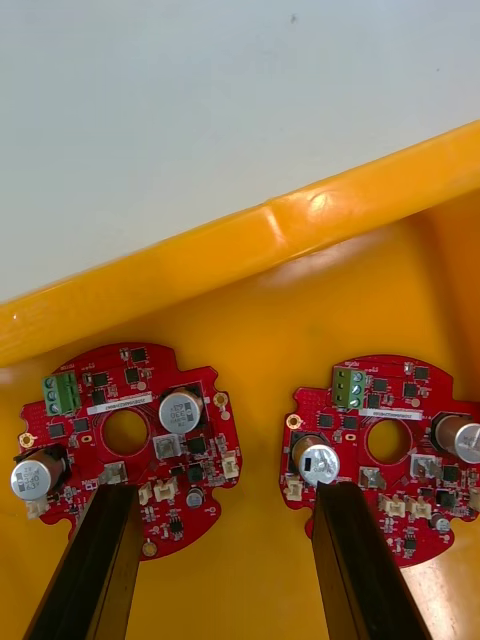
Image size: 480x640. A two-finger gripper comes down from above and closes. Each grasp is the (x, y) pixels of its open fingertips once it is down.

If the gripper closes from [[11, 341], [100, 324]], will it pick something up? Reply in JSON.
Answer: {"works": false, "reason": "misses"}

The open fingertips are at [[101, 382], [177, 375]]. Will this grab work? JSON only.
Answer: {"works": false, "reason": "misses"}

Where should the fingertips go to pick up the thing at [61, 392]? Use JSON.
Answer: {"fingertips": [[26, 395], [101, 385]]}

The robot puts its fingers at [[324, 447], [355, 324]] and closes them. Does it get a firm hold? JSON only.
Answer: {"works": false, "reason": "blocked"}

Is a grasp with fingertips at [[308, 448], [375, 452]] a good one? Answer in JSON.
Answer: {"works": false, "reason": "misses"}

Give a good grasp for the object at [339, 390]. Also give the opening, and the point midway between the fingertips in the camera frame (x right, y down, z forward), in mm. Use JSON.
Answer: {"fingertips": [[308, 384], [380, 388]], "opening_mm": 31, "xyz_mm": [48, 32, 166]}

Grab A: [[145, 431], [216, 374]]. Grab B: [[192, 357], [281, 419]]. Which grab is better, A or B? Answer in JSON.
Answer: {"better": "A", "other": "slips"}

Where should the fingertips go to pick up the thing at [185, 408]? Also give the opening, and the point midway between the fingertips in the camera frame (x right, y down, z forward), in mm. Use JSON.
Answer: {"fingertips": [[140, 385], [224, 424]], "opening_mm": 38, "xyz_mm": [-20, 39, 162]}

